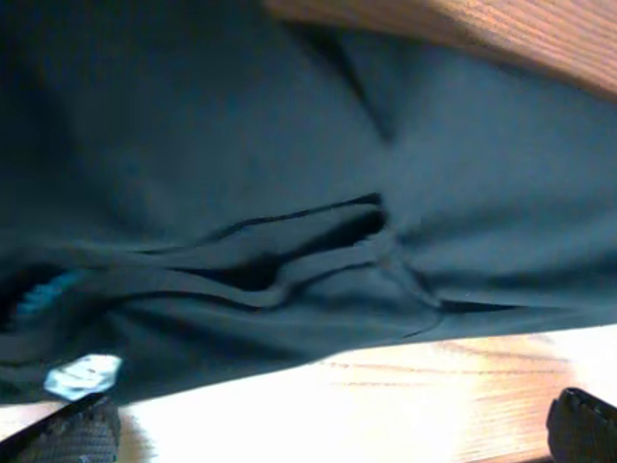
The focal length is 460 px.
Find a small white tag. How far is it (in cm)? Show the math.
Pixel: (82, 375)
Opposite edges: (46, 389), (120, 365)
Span in the image = sqrt((120 - 46)**2 + (389 - 365)**2) = 78 px
Real span ~ 3.0 cm
Depth = focal length * real span / span in the image = 460 * 3.0 / 78 = 17.7 cm
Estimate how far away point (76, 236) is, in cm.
16.1
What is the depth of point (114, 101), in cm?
15.0
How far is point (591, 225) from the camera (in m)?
0.254
